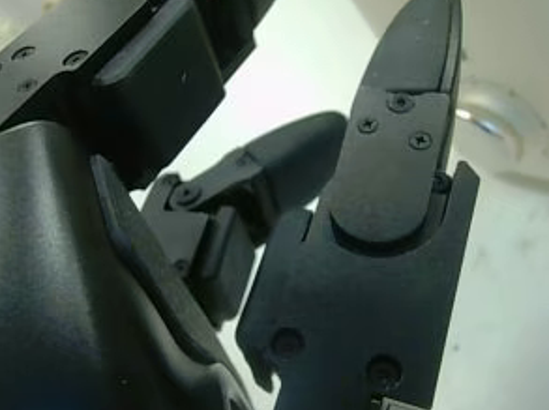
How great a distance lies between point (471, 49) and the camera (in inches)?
6.91

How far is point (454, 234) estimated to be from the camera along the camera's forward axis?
6.4 cm

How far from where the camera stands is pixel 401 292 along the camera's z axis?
0.06 metres

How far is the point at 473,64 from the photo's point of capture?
180 millimetres

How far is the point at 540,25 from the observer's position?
0.497 ft

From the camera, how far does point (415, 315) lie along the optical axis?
5.8cm

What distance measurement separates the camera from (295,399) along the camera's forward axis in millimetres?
54

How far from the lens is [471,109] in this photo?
7.36 inches
